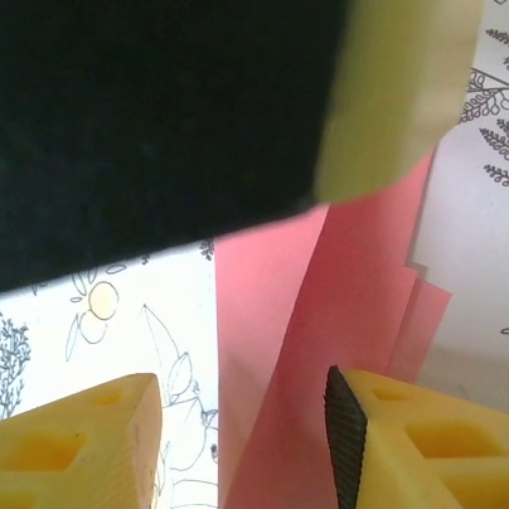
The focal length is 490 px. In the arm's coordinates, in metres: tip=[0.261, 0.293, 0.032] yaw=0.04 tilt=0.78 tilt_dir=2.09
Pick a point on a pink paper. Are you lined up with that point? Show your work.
Pink paper: at (260, 262)
Where the gripper would land if it went straight down: (284, 382)
Error right in the image ~ -0.005 m
Error up in the image ~ 0.028 m
Image right, in the arm's axes = (cos(yaw), sin(yaw)) = (cos(0.04), sin(0.04)) = (0.999, 0.040)
Image up, in the arm's axes = (-sin(yaw), cos(yaw)) = (-0.040, 0.999)
Move = error right * image right + error up * image up = -0.005 * (0.999, 0.040) + 0.028 * (-0.040, 0.999) = (-0.006, 0.028) m
New position = tip + move = (0.261, 0.293) + (-0.006, 0.028) = (0.255, 0.321) m
Length of the move = sqrt((-0.006)**2 + 0.028**2) = 0.029 m
Lined up (within 0.02 m)? 0.029 >= 0.02, so no
